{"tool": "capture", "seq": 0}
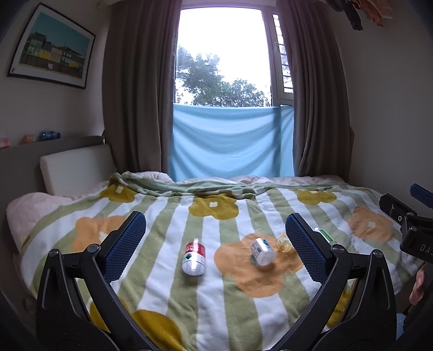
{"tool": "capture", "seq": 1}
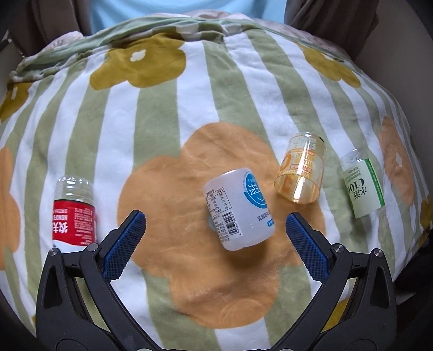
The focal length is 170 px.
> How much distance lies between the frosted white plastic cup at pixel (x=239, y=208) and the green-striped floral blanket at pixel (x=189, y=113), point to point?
Roughly 17.9 centimeters in a straight line.
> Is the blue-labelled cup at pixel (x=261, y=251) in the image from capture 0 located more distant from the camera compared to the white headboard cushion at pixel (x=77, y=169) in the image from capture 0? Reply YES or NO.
NO
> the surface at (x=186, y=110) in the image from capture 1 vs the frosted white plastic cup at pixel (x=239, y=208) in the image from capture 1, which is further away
The surface at (x=186, y=110) in the image from capture 1 is more distant.
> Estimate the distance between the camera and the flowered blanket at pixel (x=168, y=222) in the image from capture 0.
The flowered blanket at pixel (x=168, y=222) in the image from capture 0 sits about 66.9 centimeters away.
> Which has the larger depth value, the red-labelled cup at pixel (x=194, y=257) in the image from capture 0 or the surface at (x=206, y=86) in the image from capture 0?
I'd go with the surface at (x=206, y=86) in the image from capture 0.
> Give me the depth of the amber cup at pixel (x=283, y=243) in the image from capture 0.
I'd estimate 47.3 centimeters.
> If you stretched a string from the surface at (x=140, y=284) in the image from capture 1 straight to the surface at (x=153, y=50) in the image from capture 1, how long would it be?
Around 46.7 centimeters, point to point.
